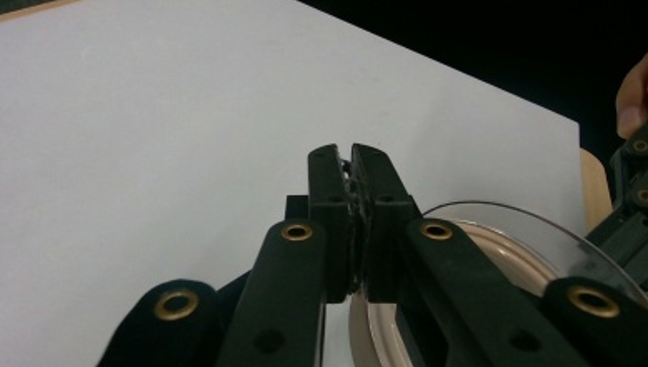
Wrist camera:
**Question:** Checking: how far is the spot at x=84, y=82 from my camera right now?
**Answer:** 27.2 cm

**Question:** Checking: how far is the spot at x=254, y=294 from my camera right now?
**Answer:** 6.1 cm

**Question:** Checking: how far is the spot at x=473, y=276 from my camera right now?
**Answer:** 6.4 cm

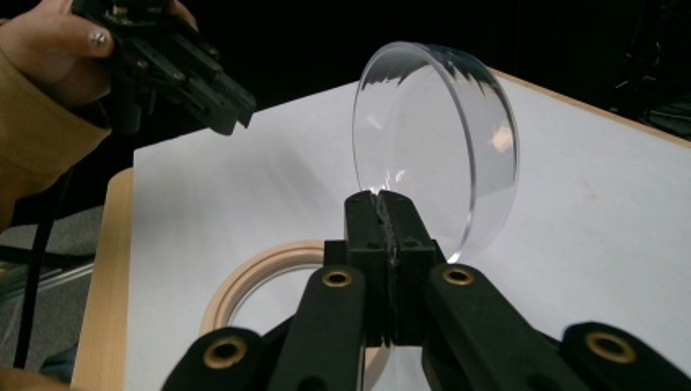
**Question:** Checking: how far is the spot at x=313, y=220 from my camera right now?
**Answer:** 32.4 cm

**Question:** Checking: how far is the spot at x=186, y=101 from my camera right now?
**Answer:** 23.8 cm

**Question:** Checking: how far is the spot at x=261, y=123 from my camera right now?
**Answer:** 48.9 cm

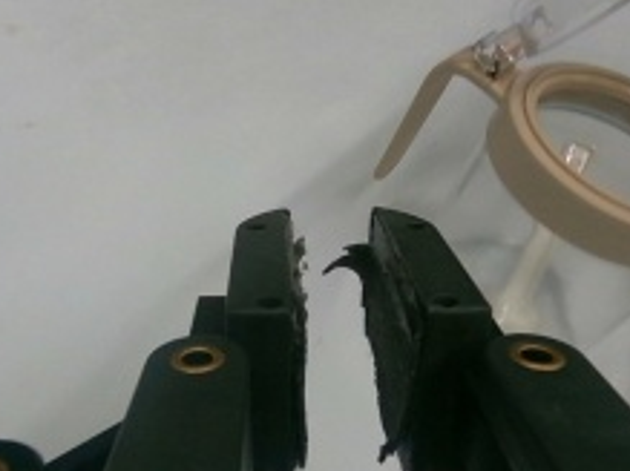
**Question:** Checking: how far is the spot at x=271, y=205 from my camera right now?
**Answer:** 27.5 cm

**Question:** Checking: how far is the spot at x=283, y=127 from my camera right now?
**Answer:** 31.1 cm

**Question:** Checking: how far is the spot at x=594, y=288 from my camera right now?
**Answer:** 19.9 cm

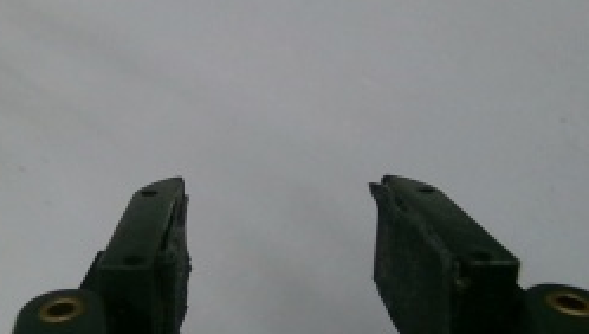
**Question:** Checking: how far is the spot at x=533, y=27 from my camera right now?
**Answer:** 24.6 cm

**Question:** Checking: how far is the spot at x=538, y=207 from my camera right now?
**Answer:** 19.4 cm

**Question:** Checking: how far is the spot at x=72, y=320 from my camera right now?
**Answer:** 6.2 cm

